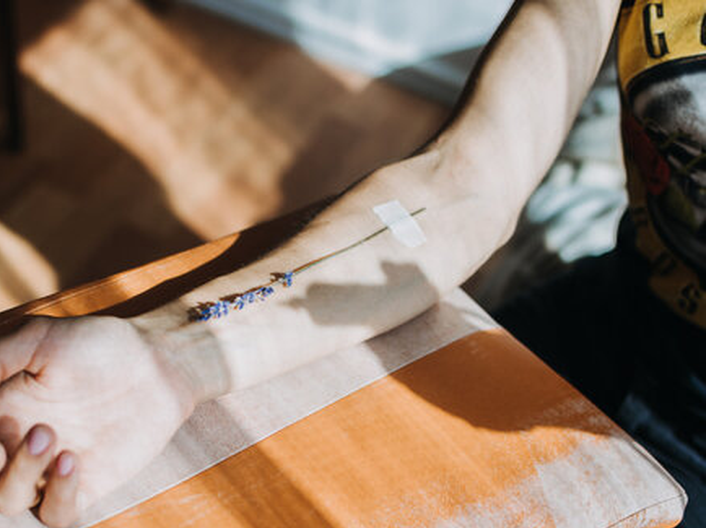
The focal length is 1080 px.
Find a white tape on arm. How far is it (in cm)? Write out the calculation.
Pixel: (400, 223)
Opposite edges: (381, 205), (420, 244)
Size in the image = sqrt((420 - 381)^2 + (244 - 205)^2) = 55 px
Real size: about 3.5 cm
Distance from the camera = focal length * real size / size in the image = 1080 * 3.5 / 55 = 68.7 cm
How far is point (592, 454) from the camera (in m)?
0.64
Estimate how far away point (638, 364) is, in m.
0.72
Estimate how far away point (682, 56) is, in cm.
65.3
